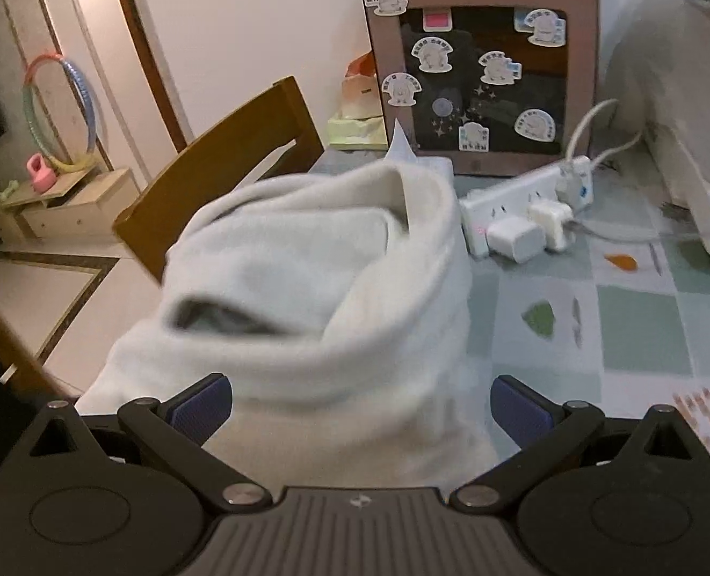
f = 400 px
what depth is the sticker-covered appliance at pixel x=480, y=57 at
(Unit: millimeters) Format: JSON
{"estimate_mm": 375}
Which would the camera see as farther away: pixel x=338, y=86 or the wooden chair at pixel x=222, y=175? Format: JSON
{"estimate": "pixel x=338, y=86"}
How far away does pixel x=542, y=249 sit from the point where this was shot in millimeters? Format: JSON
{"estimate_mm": 369}
